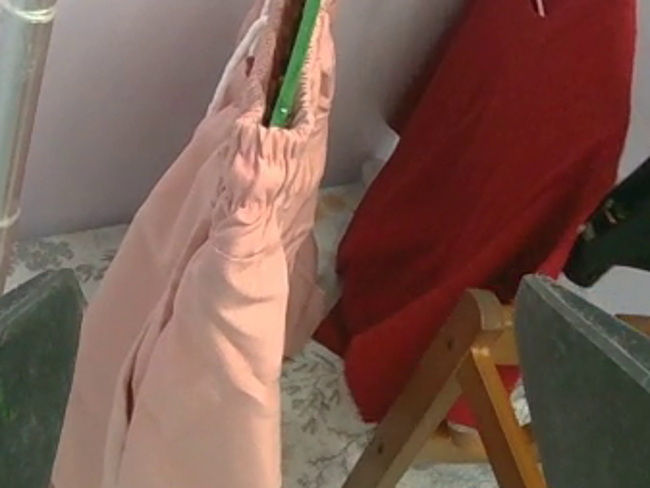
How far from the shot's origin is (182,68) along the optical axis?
714mm

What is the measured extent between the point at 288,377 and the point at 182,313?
0.43 metres

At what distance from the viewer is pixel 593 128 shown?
1.776 feet

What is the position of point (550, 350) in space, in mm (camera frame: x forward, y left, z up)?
(129, -35, -16)

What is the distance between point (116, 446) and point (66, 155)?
1.246 ft

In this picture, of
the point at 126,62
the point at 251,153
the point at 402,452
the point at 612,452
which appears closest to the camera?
the point at 612,452

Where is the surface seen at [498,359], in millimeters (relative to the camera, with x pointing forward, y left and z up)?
(467, -96, -64)

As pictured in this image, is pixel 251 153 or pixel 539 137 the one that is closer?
pixel 251 153

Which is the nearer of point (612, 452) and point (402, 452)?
point (612, 452)

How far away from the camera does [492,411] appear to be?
44.9 cm

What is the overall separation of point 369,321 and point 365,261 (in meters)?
0.05

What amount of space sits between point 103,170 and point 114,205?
51 millimetres

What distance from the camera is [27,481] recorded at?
12.3 centimetres

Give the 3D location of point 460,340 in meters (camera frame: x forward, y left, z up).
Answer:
(0.486, -0.078, -0.055)

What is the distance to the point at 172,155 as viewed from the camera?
30.85 inches

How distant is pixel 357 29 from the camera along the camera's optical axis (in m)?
0.80

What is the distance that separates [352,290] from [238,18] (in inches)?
10.55

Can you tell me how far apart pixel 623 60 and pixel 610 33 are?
25mm

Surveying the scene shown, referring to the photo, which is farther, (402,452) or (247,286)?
(402,452)

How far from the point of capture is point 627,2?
53.7 centimetres

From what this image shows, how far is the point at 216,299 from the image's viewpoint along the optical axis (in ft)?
0.97

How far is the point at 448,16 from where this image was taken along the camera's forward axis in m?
0.86

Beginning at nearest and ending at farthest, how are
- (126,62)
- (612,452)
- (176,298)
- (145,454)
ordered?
(612,452) → (176,298) → (145,454) → (126,62)
